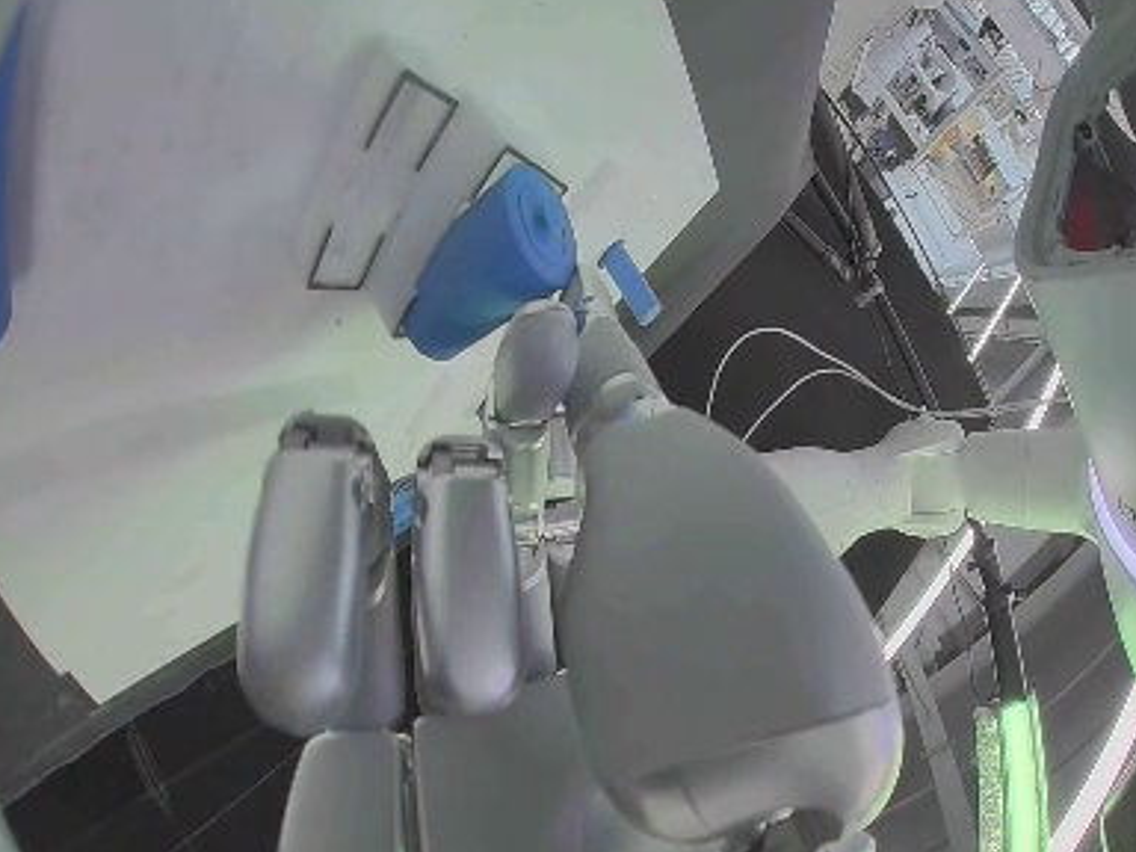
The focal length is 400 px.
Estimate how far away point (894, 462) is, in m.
0.40
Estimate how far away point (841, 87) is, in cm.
217.3
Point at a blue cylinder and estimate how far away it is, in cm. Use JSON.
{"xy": [513, 247], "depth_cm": 10.3}
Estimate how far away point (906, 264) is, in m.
1.20
